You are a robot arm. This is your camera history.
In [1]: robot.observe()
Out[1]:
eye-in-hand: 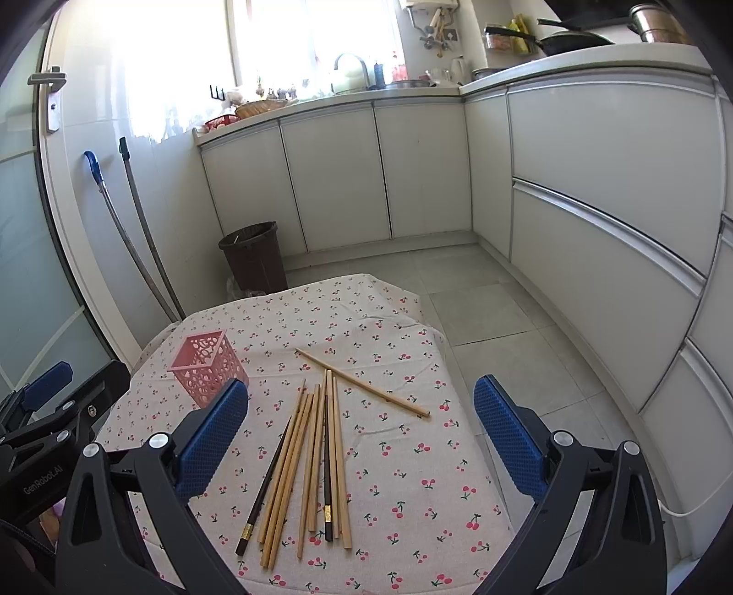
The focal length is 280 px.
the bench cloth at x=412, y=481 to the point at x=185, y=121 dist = 143.4 centimetres
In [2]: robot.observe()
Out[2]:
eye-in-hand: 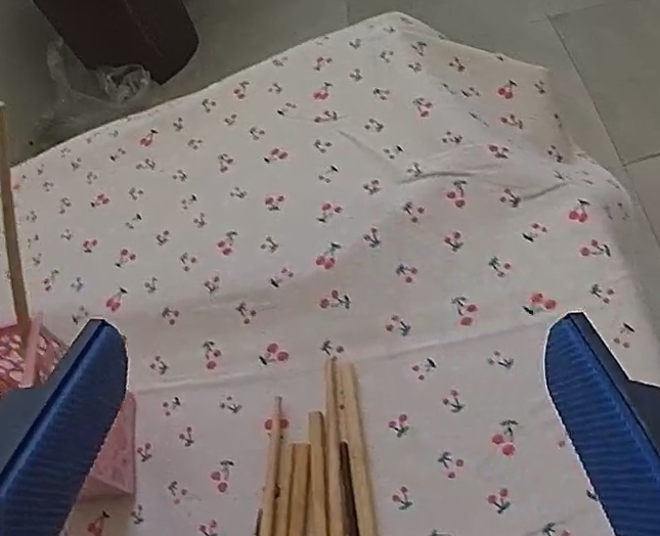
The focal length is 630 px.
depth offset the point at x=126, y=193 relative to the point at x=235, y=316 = 9.2 centimetres
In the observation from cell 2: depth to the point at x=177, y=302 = 39.8 centimetres
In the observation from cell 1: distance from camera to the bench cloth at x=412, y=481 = 24.7 centimetres
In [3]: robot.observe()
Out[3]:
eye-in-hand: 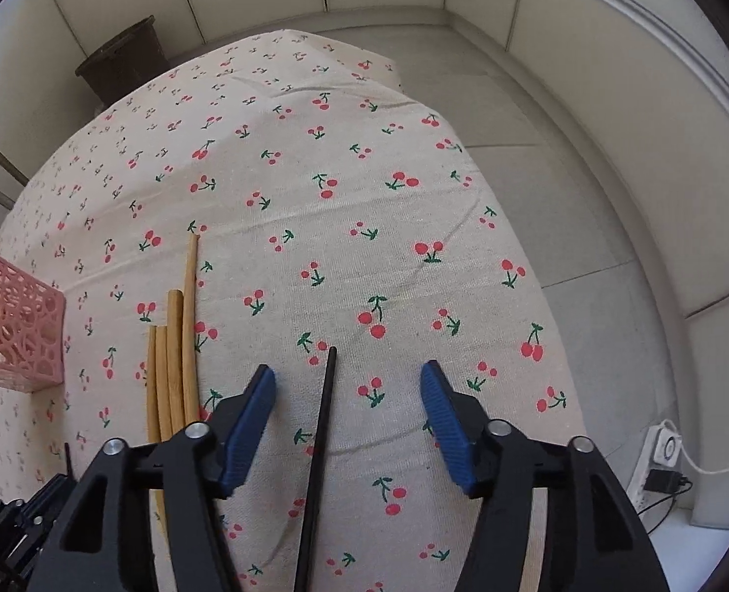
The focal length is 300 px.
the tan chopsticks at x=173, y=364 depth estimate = 11.9 centimetres
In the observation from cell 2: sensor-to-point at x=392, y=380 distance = 33.3 centimetres
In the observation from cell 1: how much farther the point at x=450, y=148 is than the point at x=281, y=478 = 80.7 centimetres
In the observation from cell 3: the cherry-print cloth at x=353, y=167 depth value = 15.9 centimetres
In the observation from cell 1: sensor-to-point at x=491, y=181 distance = 94.6 centimetres
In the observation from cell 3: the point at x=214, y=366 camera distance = 12.4 centimetres
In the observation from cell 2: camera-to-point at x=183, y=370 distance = 37.9 centimetres
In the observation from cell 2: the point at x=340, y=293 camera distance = 36.7 centimetres
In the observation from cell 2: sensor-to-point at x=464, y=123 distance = 40.2 centimetres
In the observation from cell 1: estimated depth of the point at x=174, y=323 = 64.5 centimetres
